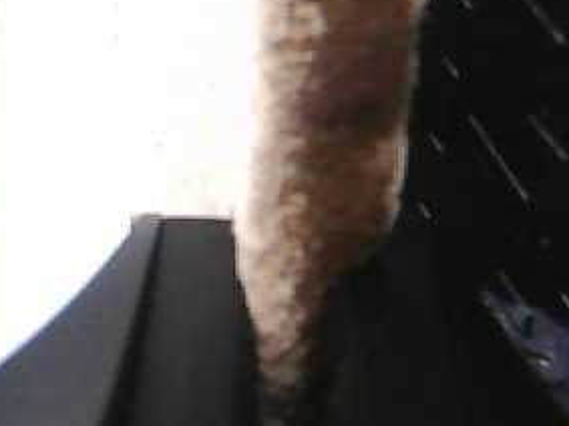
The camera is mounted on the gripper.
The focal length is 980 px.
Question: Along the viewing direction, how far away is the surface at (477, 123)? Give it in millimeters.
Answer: 164 mm

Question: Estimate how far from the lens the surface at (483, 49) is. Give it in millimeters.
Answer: 160 mm

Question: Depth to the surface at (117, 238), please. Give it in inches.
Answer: 16.7 in

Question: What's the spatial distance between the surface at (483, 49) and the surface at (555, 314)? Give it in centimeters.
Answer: 4.3 cm

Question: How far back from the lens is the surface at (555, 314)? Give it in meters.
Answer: 0.155 m

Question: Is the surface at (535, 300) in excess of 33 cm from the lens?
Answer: No

